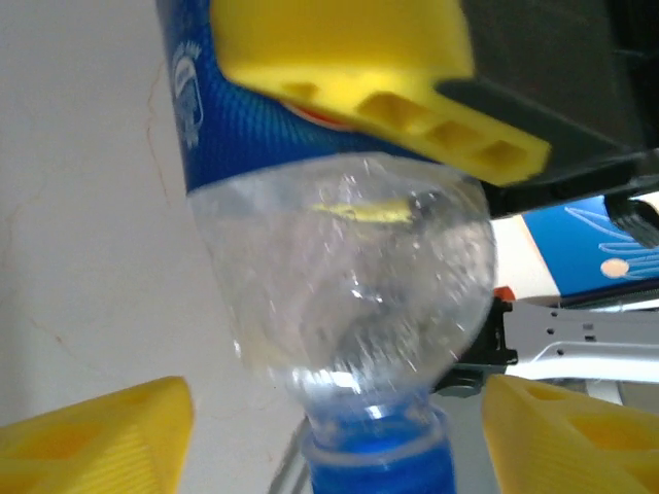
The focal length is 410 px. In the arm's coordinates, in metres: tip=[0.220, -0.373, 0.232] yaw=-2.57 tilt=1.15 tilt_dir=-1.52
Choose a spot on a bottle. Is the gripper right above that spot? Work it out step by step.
Bottle: pixel (340, 268)
Where the gripper would land: (50, 427)
Error right in the picture ~ -0.026 m, ignoring height (the point only appears right of the landing spot because of the viewpoint)
Error up in the picture ~ 0.017 m
Picture right, in the arm's axes = (cos(yaw), sin(yaw)) = (cos(-2.57), sin(-2.57)) = (-0.841, -0.541)
Picture up, in the arm's axes = (-sin(yaw), cos(yaw)) = (0.541, -0.841)
Move = error right * picture right + error up * picture up = -0.026 * (-0.841, -0.541) + 0.017 * (0.541, -0.841) = (0.031, 0.000) m
Target = tip + move = (0.220, -0.373) + (0.031, 0.000) = (0.251, -0.373) m
Length of the move = sqrt(0.031**2 + 0.000**2) = 0.031 m
Lined up (within 0.02 m)? 0.031 >= 0.02, so no
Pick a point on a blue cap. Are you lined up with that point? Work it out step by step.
Blue cap: pixel (376, 468)
Where the gripper would land: (50, 427)
Error right in the picture ~ -0.006 m, ignoring height (the point only appears right of the landing spot because of the viewpoint)
Error up in the picture ~ -0.015 m
Picture right, in the arm's axes = (cos(yaw), sin(yaw)) = (cos(-2.57), sin(-2.57)) = (-0.841, -0.541)
Picture up, in the arm's axes = (-sin(yaw), cos(yaw)) = (0.541, -0.841)
Move = error right * picture right + error up * picture up = -0.006 * (-0.841, -0.541) + (-0.015) * (0.541, -0.841) = (-0.003, 0.016) m
Target = tip + move = (0.220, -0.373) + (-0.003, 0.016) = (0.217, -0.357) m
Length of the move = sqrt((-0.003)**2 + 0.016**2) = 0.016 m
Lined up (within 0.02 m)? 0.016 < 0.02, so yes
